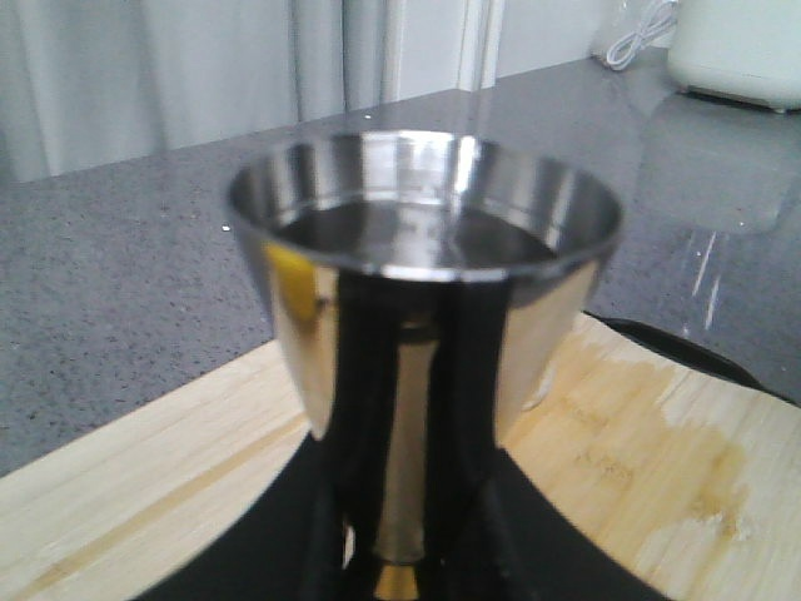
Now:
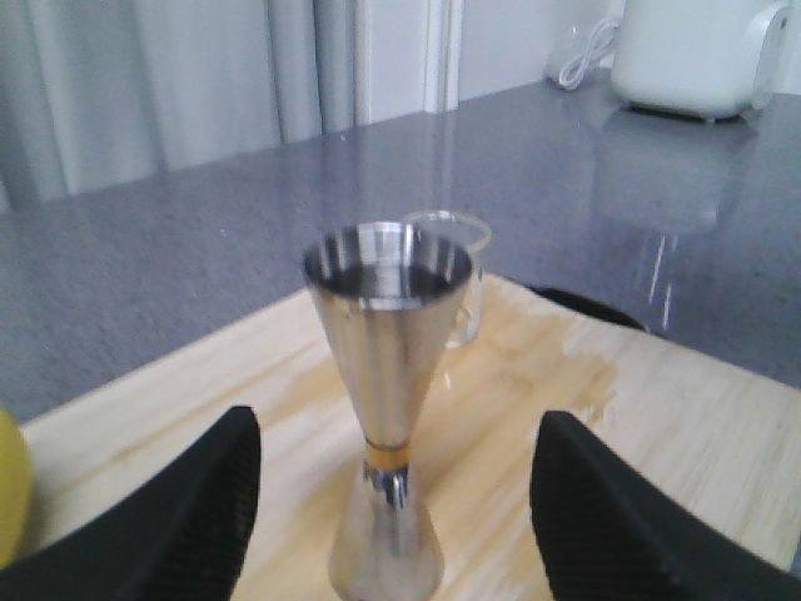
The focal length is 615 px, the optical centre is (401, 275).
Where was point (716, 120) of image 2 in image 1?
[787, 111]
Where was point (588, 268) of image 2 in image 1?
[670, 291]
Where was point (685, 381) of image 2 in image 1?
out of view
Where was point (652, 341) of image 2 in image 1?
[781, 408]
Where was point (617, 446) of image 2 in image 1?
[766, 585]
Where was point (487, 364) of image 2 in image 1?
[565, 438]
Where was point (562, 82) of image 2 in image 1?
[610, 61]
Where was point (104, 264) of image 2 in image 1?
[78, 266]
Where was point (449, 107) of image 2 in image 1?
[486, 85]
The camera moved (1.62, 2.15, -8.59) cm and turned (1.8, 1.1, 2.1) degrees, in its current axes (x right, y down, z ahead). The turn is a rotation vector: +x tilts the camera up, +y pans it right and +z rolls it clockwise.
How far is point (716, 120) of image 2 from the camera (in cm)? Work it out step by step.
In image 1: (787, 111)
Lens distortion: small
Without the rotation = (787, 111) rotated by (-1.8, -1.1, -2.1) degrees = (762, 120)
Parallax in x = 762 - 716 = 46 px
Pixels from centre = 762 - 401 = 361 px
Depth = (focal length · move right - pixels from centre · move ahead) / parallax = (615 · 1.62 - 361 · (-8.59)) / 46 = (996.3 - (-3100.99)) / 46 = 4097.29 / 46 = 89.1 cm
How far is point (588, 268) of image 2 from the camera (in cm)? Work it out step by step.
In image 1: (670, 291)
Lens distortion: small
Without the rotation = (670, 291) rotated by (-1.8, -1.1, -2.1) degrees = (657, 301)
Parallax in x = 657 - 588 = 69 px
Pixels from centre = 657 - 401 = 256 px
Depth = (focal length · move right - pixels from centre · move ahead) / parallax = (615 · 1.62 - 256 · (-8.59)) / 69 = (996.3 - (-2199.04)) / 69 = 3195.34 / 69 = 46.3 cm
